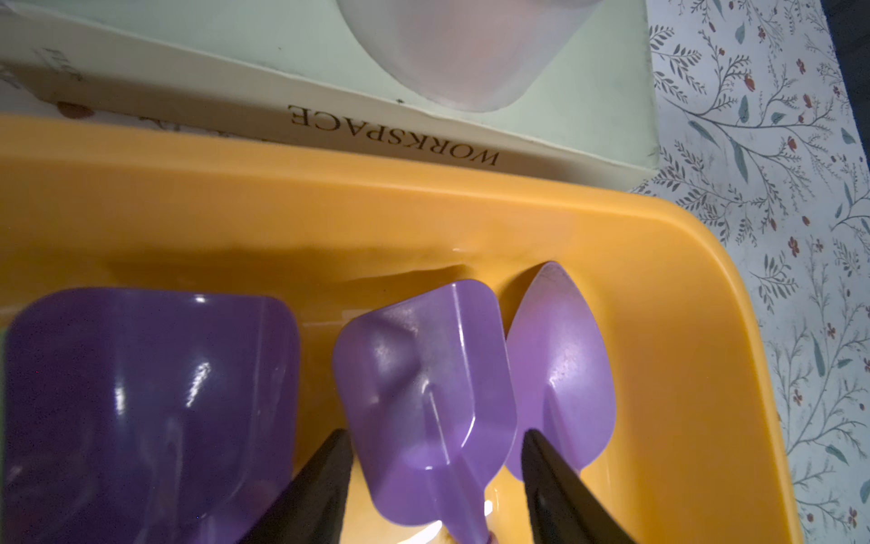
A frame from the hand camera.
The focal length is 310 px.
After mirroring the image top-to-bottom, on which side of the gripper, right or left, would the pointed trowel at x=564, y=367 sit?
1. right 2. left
1
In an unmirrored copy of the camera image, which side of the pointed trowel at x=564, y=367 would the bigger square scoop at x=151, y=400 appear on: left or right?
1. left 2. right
1
